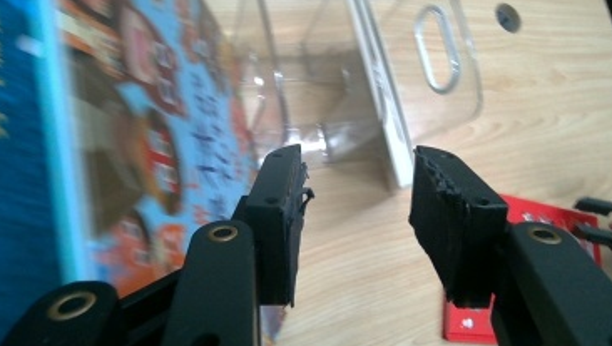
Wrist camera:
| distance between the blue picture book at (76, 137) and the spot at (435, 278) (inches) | 15.2 |
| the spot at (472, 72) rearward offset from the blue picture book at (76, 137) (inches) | 7.3 |
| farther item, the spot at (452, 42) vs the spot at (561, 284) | spot at (452, 42) |
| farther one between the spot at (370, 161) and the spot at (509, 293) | spot at (370, 161) |
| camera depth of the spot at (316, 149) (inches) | 15.4 |
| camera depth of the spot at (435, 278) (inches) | 15.8 |
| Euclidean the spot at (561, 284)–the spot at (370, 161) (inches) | 14.0 |
